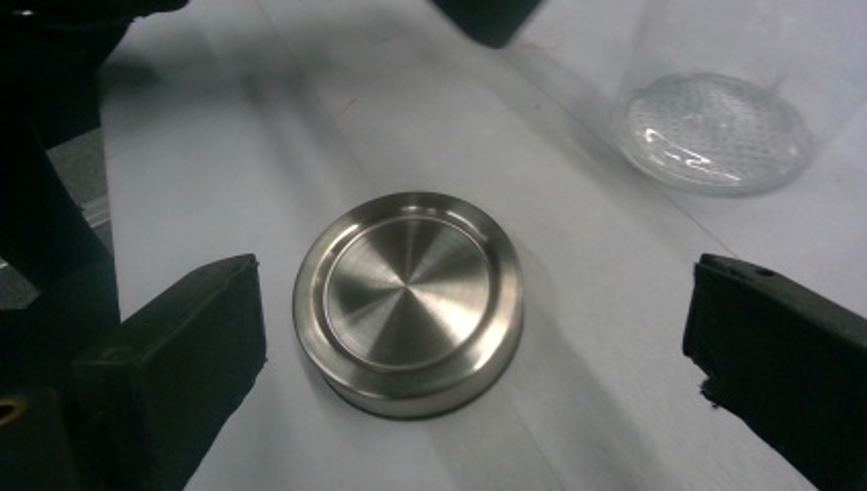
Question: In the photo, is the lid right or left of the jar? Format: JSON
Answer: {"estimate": "left"}

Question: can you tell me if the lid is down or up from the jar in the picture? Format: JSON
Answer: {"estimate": "down"}

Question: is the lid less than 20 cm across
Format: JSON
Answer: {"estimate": true}

